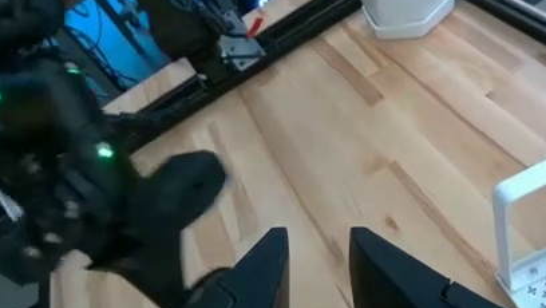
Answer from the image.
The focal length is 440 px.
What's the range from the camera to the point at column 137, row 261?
29.8 cm
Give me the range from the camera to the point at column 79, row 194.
27.1 cm
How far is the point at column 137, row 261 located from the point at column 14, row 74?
13.8 cm
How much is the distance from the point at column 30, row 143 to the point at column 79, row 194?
4.1 cm
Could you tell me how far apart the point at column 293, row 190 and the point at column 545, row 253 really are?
27.9 cm
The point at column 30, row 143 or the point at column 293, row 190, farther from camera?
the point at column 293, row 190
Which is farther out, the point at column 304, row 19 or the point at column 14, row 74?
the point at column 304, row 19
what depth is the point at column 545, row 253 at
37.0 cm
